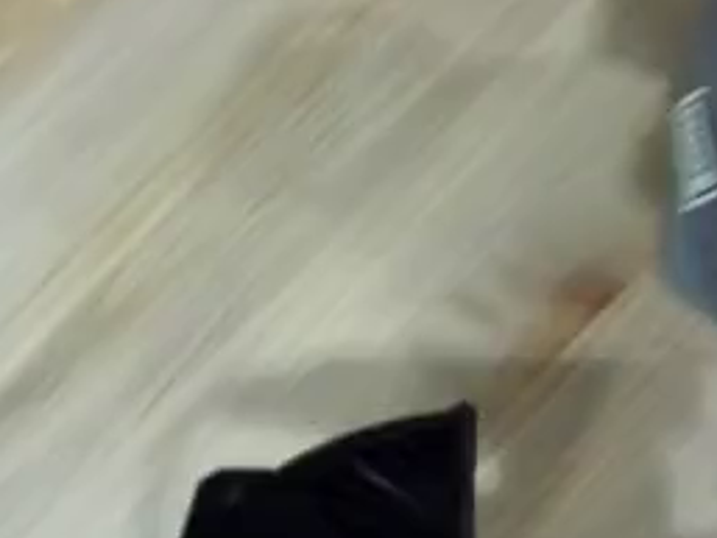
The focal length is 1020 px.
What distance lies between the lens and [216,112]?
40.0 cm

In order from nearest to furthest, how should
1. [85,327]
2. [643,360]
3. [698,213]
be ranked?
[698,213], [643,360], [85,327]

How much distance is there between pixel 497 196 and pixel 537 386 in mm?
73

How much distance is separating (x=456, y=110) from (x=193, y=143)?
3.93 inches

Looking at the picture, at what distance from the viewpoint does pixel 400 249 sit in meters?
0.383

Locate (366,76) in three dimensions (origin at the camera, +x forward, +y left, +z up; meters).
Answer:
(0.397, -0.004, 0.073)

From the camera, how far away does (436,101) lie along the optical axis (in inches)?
15.43

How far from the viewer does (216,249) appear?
390mm

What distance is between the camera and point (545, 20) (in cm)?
39.4

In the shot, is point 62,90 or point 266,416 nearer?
point 266,416

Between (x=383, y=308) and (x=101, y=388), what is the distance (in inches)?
4.23

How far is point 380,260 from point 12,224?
0.138 metres

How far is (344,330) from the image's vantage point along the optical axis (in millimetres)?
379

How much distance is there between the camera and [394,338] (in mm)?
376

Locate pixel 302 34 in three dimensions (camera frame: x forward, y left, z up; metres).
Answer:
(0.403, 0.020, 0.089)

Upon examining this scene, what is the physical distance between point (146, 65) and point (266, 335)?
11.4 centimetres

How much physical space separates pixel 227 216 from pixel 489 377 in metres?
0.115

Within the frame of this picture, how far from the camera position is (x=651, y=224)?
37.4 cm

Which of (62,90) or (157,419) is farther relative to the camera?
(62,90)

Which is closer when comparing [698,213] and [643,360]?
[698,213]

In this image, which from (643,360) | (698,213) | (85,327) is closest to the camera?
(698,213)

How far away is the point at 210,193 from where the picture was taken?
1.294 ft

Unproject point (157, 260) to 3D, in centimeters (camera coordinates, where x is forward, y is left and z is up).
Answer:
(39.2, 7.4, 0.2)
